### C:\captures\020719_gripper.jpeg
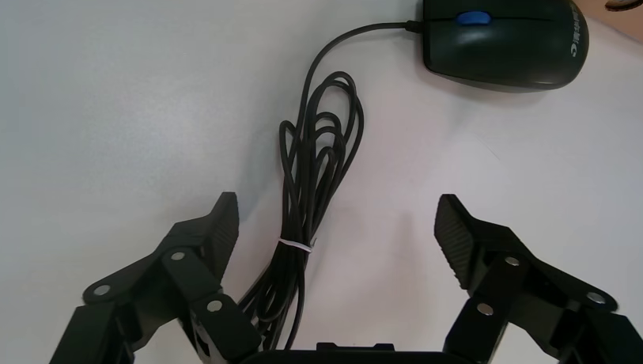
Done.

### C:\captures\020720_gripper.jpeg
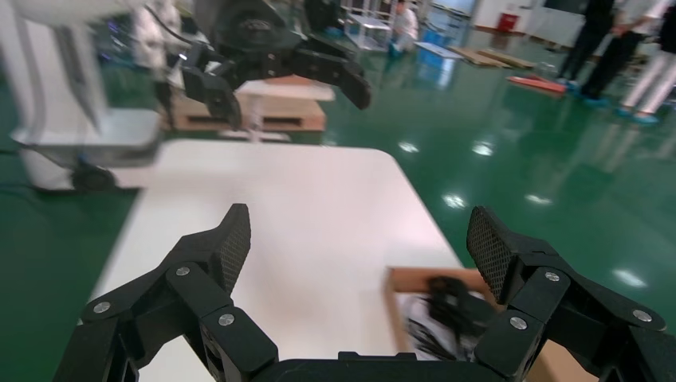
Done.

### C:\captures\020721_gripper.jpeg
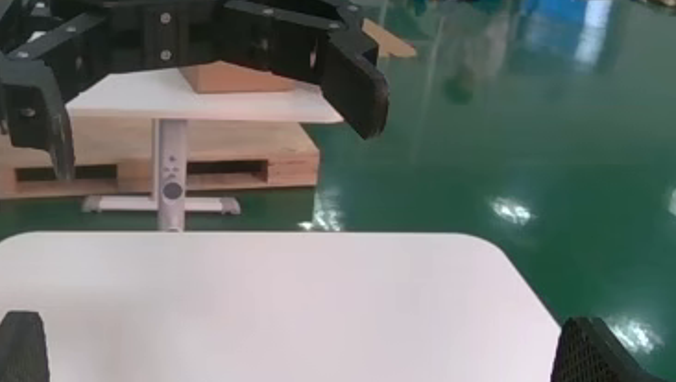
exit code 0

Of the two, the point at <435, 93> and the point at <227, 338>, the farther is the point at <435, 93>.
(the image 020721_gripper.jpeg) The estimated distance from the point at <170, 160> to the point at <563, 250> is 135.5 centimeters.
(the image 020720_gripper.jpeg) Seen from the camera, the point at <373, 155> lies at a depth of 88.4 centimeters.
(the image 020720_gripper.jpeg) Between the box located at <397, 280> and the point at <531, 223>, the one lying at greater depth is the point at <531, 223>.
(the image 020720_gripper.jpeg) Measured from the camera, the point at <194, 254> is 10.7 centimeters away.
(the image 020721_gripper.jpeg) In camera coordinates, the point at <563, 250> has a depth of 232.3 centimeters.
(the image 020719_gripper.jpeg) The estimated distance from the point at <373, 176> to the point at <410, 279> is 5.8 centimeters.
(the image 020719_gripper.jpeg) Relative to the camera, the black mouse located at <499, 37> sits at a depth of 17.9 centimeters.
